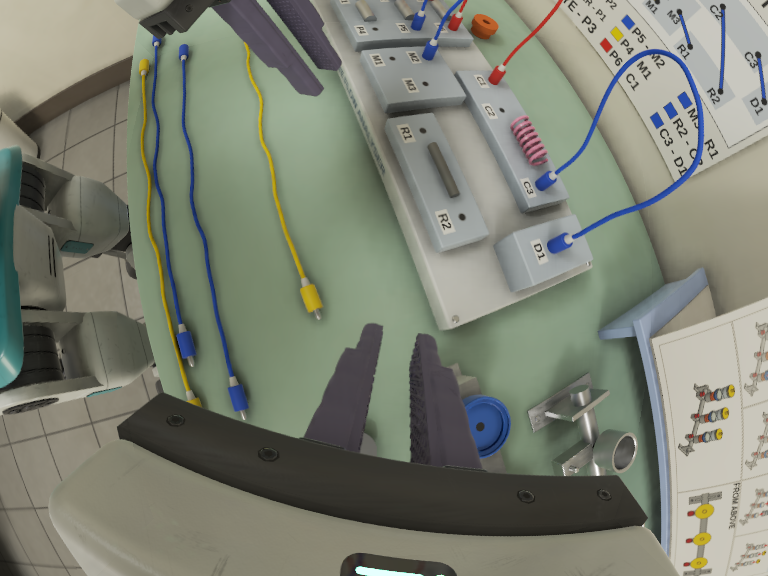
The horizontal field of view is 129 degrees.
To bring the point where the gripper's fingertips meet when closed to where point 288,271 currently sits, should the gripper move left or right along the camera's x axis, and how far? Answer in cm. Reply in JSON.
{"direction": "left", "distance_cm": 9.6}

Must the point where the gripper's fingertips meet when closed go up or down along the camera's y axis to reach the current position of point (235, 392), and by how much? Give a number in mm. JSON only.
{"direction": "down", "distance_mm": 54}

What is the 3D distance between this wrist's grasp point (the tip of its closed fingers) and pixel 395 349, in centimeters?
10.9

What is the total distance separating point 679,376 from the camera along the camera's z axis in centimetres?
25.5

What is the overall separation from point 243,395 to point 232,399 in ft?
0.04

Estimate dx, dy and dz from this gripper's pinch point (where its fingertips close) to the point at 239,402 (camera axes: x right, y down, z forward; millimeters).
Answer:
(-132, 63, 59)

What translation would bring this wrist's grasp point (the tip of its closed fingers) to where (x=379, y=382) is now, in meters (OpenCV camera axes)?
(-0.012, 0.051, 0.099)

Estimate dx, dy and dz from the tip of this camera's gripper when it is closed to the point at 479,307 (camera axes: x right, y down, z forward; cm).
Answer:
(8.0, -1.8, 9.9)

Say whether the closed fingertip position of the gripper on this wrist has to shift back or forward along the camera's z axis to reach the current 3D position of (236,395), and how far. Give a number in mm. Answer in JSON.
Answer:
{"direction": "forward", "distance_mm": 59}

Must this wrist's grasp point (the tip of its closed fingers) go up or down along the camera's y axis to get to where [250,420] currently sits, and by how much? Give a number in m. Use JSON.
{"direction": "down", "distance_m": 0.083}

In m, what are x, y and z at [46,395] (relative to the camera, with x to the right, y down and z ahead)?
(-0.425, 0.135, 0.263)

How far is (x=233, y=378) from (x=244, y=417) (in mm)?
36

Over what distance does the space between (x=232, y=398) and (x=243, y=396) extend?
10 mm

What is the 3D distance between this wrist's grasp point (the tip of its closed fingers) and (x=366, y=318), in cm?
11.0

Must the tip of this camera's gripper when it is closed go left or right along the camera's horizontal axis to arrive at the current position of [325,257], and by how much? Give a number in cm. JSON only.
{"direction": "left", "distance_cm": 6.3}

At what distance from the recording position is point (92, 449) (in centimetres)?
82.7

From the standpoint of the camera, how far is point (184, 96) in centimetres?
31.4

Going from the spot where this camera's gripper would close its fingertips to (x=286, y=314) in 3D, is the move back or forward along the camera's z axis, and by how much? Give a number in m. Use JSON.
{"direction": "forward", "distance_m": 0.094}

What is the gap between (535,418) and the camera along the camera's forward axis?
322 mm

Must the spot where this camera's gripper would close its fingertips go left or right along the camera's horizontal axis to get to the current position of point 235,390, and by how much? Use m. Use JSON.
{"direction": "left", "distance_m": 0.135}
